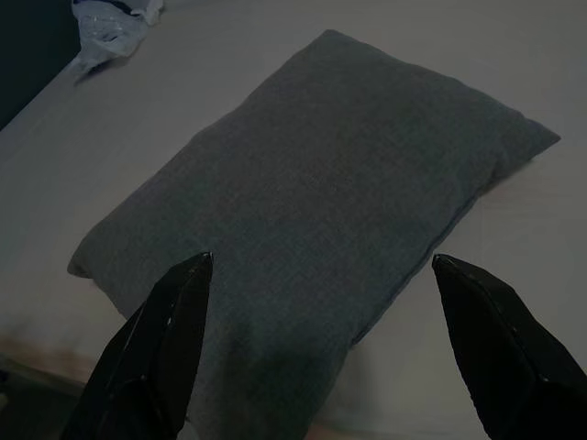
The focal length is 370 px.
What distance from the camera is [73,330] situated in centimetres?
38.2

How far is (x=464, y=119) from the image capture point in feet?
1.014

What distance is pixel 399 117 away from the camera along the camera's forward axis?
1.008ft

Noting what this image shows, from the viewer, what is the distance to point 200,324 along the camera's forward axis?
0.099 metres

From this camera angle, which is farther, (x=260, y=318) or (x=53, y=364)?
(x=53, y=364)

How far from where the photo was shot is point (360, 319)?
25.0cm

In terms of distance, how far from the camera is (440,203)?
0.285 metres

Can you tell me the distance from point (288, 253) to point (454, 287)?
0.538ft

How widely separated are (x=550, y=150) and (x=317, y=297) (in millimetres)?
327

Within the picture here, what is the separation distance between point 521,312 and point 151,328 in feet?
0.255

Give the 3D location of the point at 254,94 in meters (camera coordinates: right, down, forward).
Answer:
(-0.040, -0.123, 0.375)

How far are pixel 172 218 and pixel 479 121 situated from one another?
26.4 cm

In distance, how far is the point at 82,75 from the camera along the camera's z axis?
0.788m

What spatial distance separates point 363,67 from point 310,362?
0.266 m

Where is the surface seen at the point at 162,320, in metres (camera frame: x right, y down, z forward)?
(-0.027, 0.021, 0.076)

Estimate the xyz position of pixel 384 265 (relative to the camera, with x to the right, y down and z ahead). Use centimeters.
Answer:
(6.4, 3.5, 26.3)

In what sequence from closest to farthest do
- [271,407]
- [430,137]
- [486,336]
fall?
[486,336] < [271,407] < [430,137]

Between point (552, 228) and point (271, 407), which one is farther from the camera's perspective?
point (552, 228)

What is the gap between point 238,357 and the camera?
0.749 feet

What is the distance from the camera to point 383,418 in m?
0.275

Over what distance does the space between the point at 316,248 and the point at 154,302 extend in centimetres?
18.1

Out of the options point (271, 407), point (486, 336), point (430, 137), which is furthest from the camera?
point (430, 137)

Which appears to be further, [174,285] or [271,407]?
[271,407]
